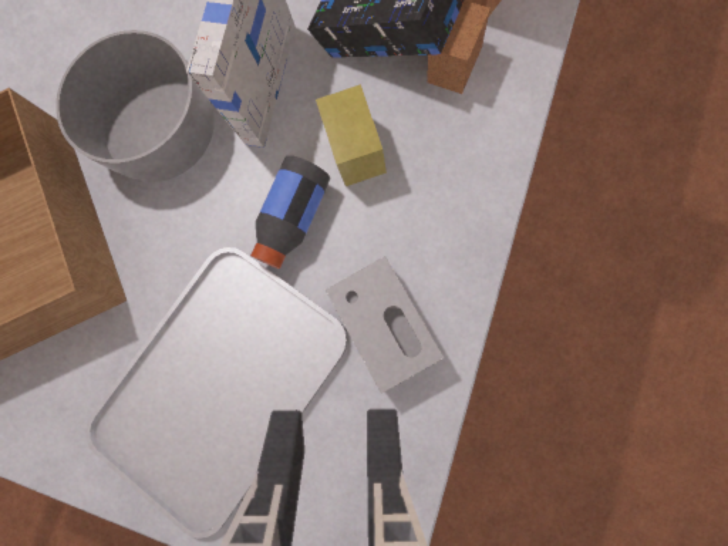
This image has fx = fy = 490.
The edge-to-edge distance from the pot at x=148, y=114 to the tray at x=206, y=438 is 0.094m.
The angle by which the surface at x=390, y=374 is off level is 0 deg.
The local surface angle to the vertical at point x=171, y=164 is 6 deg.
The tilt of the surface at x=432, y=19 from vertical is 29 deg.
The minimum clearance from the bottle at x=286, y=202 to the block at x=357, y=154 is 0.010m.
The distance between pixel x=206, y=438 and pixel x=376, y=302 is 0.205m.
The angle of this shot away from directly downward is 12 deg.
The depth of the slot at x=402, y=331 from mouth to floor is 0.016m.
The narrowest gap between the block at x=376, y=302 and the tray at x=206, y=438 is 0.005m.
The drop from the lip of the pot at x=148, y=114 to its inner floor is 0.063m.
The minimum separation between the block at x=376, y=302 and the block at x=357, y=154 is 0.088m.
